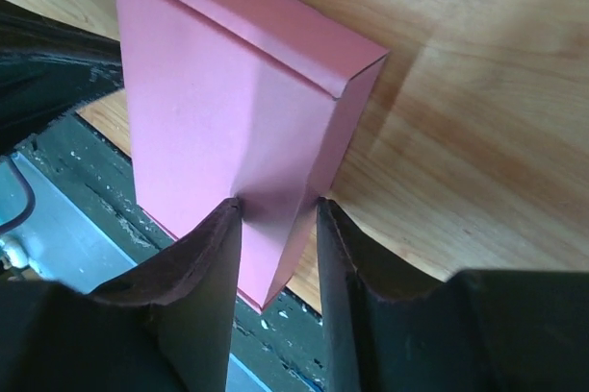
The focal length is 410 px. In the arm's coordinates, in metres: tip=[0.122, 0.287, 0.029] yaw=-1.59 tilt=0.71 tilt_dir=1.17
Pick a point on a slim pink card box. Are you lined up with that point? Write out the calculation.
Slim pink card box: at (249, 74)
Where the gripper would land if lowered vertically: (261, 208)
Gap right in the picture ≈ 0.006 m (measured in the arm's xy plane; from this camera angle, the point appears left of the landing spot)
Gap up in the picture ≈ 0.056 m
Picture right, in the arm's axes = (cos(yaw), sin(yaw)) = (cos(-1.59), sin(-1.59)) = (-0.019, -1.000)
Picture up, in the arm's axes = (-sin(yaw), cos(yaw)) = (1.000, -0.019)
Move = gap right × picture right + gap up × picture up = 0.006 × (-0.019, -1.000) + 0.056 × (1.000, -0.019) = (0.056, -0.007) m
Target = tip + move = (0.122, 0.287) + (0.056, -0.007) = (0.178, 0.280) m
Length of the move = √(0.056² + (-0.007)²) = 0.056 m
Lined up (within 0.02 m)? 0.056 ≥ 0.02, so no
